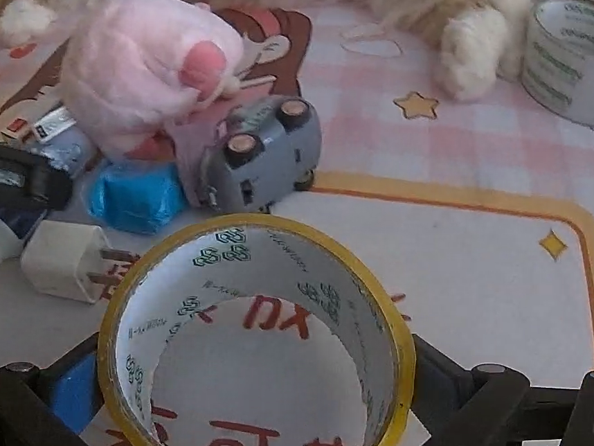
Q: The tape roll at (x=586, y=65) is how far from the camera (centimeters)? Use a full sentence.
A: From the viewpoint of this photo, the tape roll at (x=586, y=65) is 23.0 centimeters away.
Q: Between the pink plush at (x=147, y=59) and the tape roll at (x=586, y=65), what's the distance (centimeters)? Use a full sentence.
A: Taking depth into account, the pink plush at (x=147, y=59) and the tape roll at (x=586, y=65) are 22.8 centimeters apart.
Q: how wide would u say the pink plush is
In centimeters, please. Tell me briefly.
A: Edge to edge, the pink plush spans 8.3 centimeters.
